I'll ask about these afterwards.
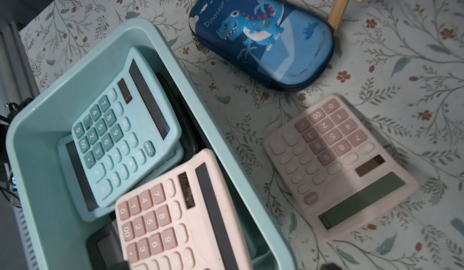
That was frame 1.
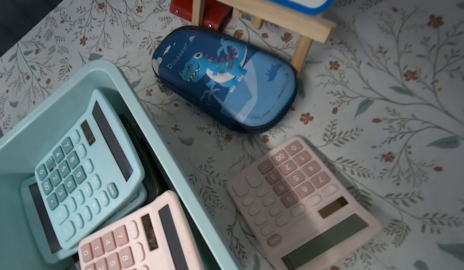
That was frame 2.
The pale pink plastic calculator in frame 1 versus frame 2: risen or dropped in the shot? risen
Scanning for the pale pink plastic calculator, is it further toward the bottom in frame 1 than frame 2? no
